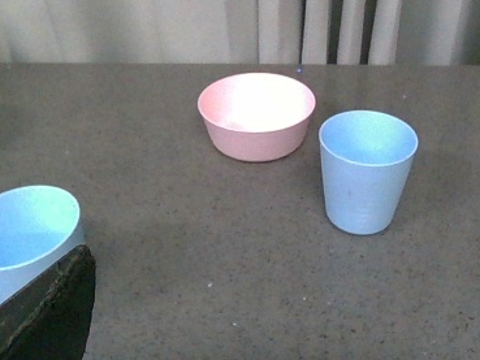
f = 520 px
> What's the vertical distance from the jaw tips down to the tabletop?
228 millimeters
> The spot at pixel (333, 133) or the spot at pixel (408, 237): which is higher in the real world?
The spot at pixel (333, 133)
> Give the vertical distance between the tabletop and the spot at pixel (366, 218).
21 millimeters
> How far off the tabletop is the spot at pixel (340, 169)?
70 millimeters
